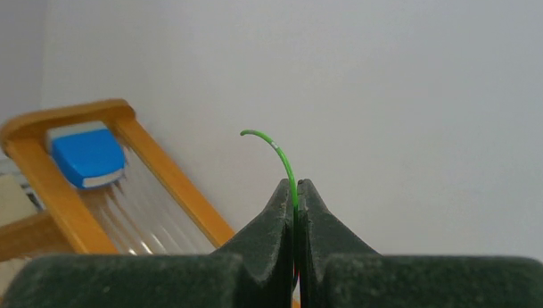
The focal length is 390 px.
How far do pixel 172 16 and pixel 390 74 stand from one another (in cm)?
22.1

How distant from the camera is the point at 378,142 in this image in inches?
9.85

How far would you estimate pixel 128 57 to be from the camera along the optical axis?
1.392ft

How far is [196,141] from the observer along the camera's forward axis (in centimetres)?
37.7

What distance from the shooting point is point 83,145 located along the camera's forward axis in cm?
30.2

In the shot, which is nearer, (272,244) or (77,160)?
(272,244)

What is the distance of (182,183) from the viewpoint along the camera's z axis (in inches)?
13.28

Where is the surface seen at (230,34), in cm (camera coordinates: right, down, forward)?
(-3.3, -9.7, 31.7)

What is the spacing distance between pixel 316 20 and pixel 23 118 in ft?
0.756

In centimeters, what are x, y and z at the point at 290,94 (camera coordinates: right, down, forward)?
(1.4, -4.5, 28.9)

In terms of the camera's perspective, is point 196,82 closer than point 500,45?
No

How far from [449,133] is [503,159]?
32 millimetres

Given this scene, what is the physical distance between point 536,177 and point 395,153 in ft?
0.261

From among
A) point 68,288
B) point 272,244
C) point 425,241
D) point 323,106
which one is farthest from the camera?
point 323,106

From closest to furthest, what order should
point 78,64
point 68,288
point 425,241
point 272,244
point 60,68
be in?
1. point 68,288
2. point 272,244
3. point 425,241
4. point 78,64
5. point 60,68

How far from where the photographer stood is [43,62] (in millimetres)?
573

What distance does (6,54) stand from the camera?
53.2 cm

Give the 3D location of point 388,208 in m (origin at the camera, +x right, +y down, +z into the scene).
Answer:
(0.078, 0.036, 0.255)

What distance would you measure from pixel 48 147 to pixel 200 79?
5.17 inches

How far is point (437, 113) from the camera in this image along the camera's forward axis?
22.1 cm

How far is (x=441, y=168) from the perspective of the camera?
22.6cm

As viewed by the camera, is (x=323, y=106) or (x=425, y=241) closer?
(x=425, y=241)

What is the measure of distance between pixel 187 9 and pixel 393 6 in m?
0.194
